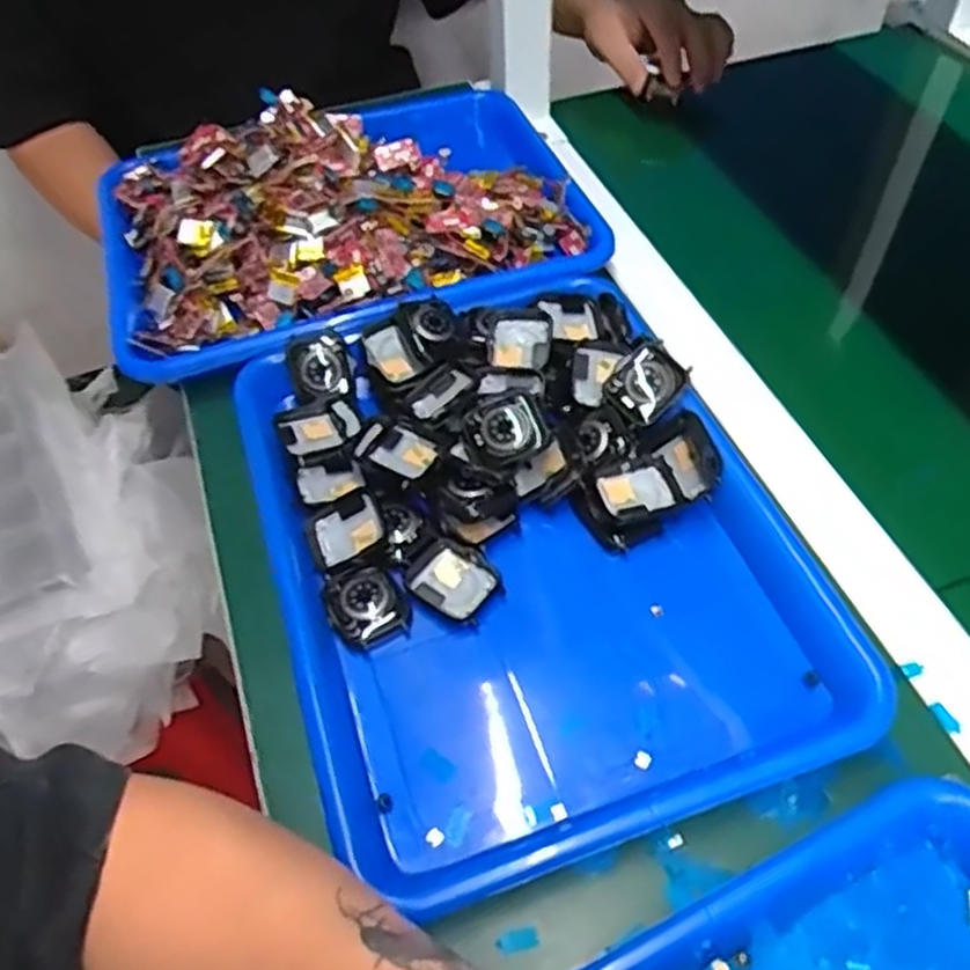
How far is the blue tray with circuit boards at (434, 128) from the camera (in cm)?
61.1
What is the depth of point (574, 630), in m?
0.422
